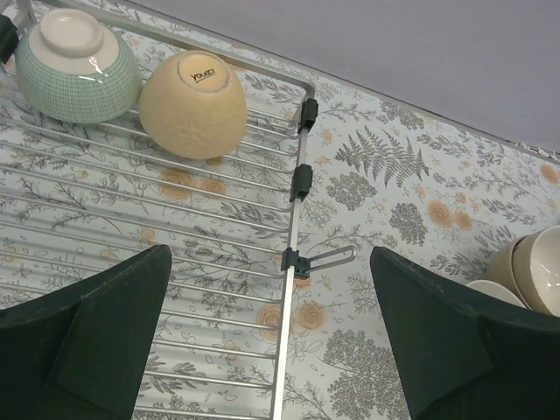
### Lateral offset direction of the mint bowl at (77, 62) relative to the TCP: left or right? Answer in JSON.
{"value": "left"}

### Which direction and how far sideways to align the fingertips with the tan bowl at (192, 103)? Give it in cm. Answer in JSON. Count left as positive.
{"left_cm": 7.1}

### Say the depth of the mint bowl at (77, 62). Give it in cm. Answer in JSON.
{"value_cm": 29.5}

